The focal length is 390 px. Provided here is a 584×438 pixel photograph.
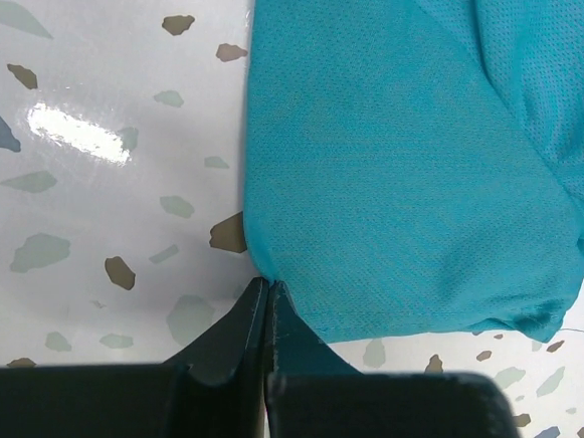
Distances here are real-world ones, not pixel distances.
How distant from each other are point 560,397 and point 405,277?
15.2 cm

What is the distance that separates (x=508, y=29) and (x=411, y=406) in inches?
5.37

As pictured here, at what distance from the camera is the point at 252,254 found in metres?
0.142

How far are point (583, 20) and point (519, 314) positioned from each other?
0.121m

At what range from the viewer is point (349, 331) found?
0.531 feet

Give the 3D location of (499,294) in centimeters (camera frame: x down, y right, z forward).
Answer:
(3.3, 8.9, 16.7)

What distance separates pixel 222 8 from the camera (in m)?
0.113

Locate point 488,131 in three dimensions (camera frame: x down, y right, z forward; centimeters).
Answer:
(-3.2, 7.1, 14.1)

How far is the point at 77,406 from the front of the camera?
0.101ft

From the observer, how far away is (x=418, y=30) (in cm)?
12.4

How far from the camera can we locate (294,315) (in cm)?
10.3

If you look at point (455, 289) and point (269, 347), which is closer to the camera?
point (269, 347)

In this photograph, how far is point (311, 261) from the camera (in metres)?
0.147

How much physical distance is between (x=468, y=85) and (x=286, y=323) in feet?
0.333

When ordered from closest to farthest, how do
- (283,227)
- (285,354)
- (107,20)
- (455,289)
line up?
(285,354) → (107,20) → (283,227) → (455,289)

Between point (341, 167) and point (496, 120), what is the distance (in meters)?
0.059

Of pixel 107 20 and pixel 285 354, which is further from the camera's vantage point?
pixel 107 20

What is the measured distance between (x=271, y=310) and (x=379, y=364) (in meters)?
0.096

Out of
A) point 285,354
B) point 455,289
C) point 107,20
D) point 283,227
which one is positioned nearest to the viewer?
point 285,354

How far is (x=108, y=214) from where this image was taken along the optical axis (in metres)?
0.128

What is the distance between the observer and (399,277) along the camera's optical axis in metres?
0.157

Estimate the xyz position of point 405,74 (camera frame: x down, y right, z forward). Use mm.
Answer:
(-47, 37, 128)

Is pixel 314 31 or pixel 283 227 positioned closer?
pixel 314 31
